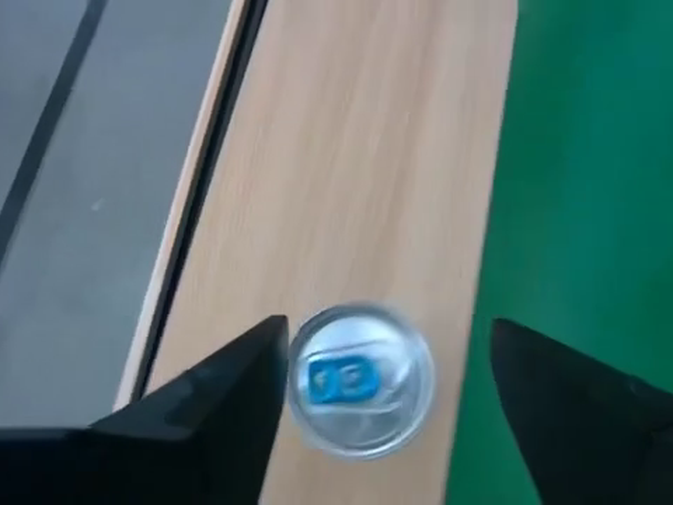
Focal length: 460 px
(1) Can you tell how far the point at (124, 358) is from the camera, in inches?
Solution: 48.1 in
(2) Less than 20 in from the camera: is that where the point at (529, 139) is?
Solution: yes
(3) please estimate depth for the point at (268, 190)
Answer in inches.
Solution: 12.8 in
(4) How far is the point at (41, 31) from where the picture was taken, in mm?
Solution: 1607 mm
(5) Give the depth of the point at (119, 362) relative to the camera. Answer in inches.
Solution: 48.1 in
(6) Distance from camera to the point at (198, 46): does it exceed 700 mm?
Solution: yes
